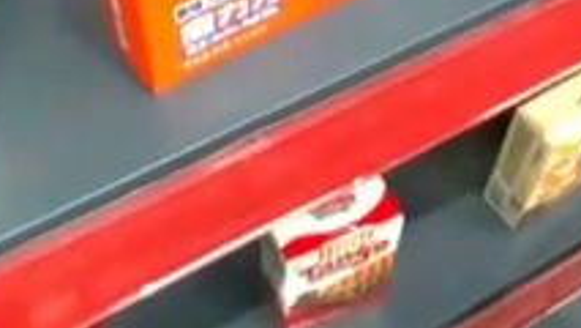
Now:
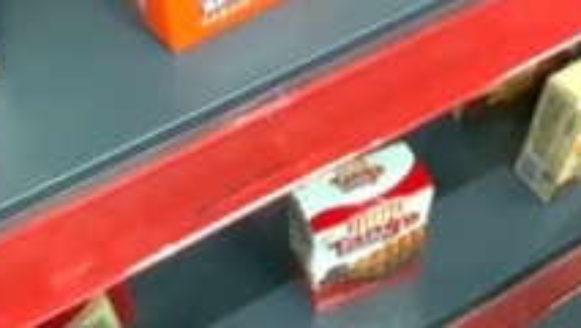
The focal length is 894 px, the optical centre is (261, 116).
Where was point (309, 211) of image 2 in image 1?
[282, 239]
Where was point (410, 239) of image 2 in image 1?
[380, 265]
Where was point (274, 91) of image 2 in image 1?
[253, 134]
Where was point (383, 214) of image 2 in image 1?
[354, 241]
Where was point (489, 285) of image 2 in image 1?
[457, 311]
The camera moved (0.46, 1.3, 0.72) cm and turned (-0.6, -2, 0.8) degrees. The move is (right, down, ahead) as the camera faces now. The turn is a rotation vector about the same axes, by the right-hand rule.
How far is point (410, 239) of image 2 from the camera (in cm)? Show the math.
Same point in image 1: (380, 265)
Lens distortion: small
Without the rotation = (380, 265) rotated by (0.6, 2, -0.8) degrees = (414, 254)
Parallax in y = 254 − 239 = 15 px
Pixels from centre = 254 − 116 = 138 px
Depth = (focal length × move down − pixels from centre × move ahead) ÷ parallax = (894 × 1.3 − 138 × 0.72) ÷ 15 = (1162.2 − 99.36) ÷ 15 = 1062.84 ÷ 15 = 70.9 cm
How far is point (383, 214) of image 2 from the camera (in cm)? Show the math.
Same point in image 1: (354, 241)
Lens distortion: small
Without the rotation = (354, 241) rotated by (0.6, 2, -0.8) degrees = (387, 230)
Parallax in y = 230 − 214 = 16 px
Pixels from centre = 230 − 116 = 114 px
Depth = (focal length × move down − pixels from centre × move ahead) ÷ parallax = (894 × 1.3 − 114 × 0.72) ÷ 16 = (1162.2 − 82.08) ÷ 16 = 1080.12 ÷ 16 = 67.5 cm
